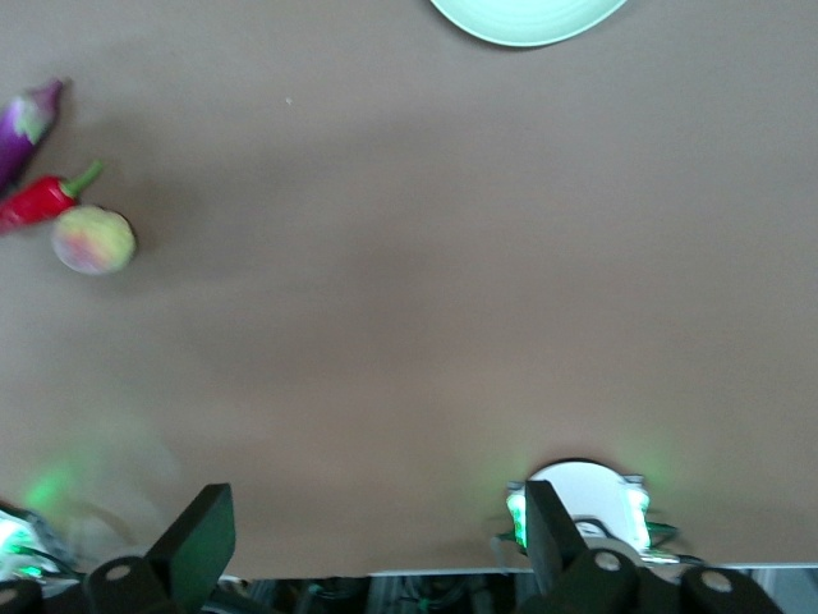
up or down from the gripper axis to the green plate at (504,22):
up
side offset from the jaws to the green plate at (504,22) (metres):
0.095 to the right
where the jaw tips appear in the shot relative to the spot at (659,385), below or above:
below
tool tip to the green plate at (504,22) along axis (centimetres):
30.2
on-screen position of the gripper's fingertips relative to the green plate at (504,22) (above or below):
below
